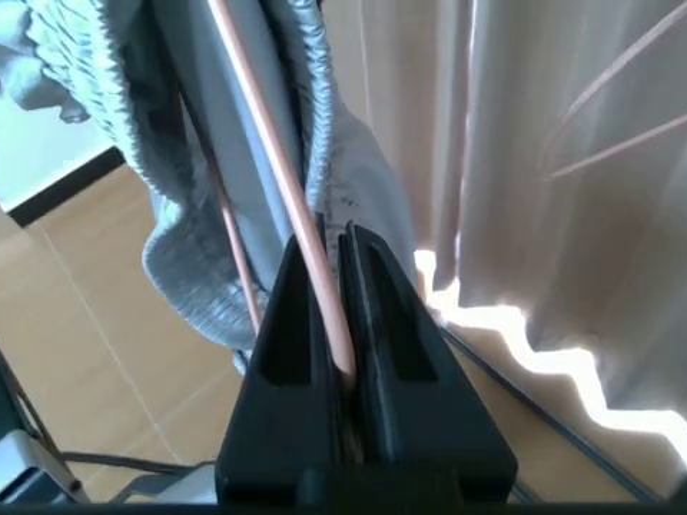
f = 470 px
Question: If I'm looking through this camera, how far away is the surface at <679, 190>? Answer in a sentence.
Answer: Its depth is about 23.3 inches.

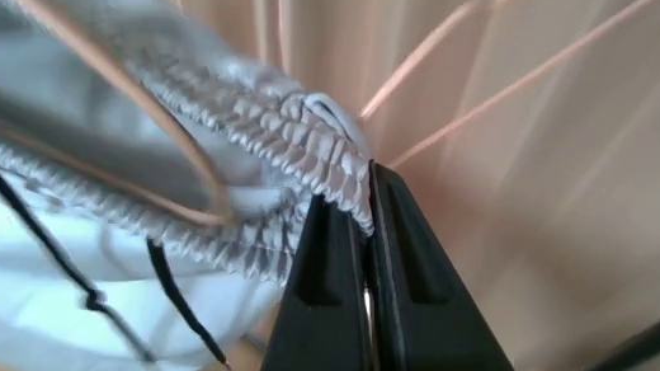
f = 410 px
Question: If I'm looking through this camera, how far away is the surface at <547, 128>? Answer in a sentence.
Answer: Its depth is about 18.6 inches.

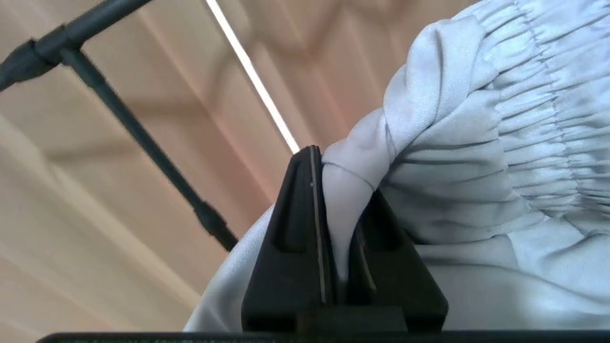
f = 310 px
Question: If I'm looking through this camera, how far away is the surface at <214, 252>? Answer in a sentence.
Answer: Its depth is about 28.9 inches.

